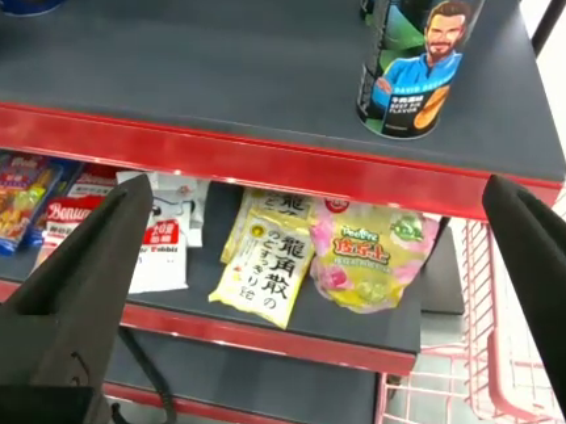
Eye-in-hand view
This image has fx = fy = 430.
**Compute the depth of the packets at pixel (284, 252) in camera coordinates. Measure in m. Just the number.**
0.723

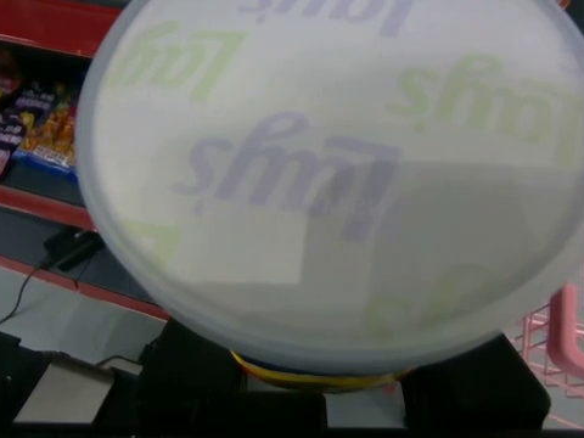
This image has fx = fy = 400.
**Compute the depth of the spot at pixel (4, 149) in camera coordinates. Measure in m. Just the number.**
0.757

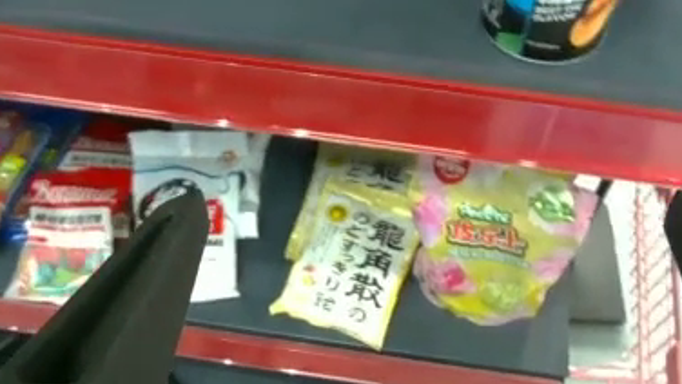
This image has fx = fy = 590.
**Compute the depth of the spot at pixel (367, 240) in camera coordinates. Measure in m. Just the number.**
0.697

